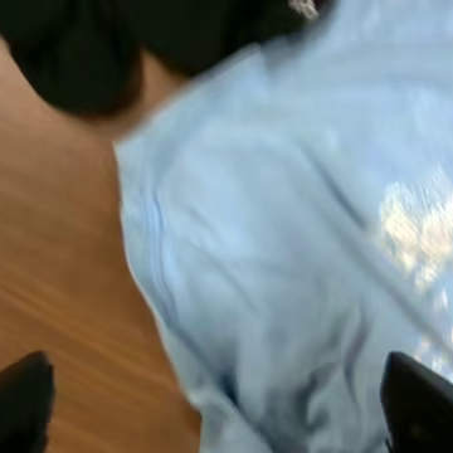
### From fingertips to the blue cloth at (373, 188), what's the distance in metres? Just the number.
0.201

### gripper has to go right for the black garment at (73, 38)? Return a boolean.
False

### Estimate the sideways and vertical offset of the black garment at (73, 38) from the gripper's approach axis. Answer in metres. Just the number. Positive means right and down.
-0.068, -0.068

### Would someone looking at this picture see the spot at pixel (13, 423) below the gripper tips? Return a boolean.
True

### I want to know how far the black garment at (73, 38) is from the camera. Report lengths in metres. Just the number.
0.187

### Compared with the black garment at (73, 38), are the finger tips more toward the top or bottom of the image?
Bottom

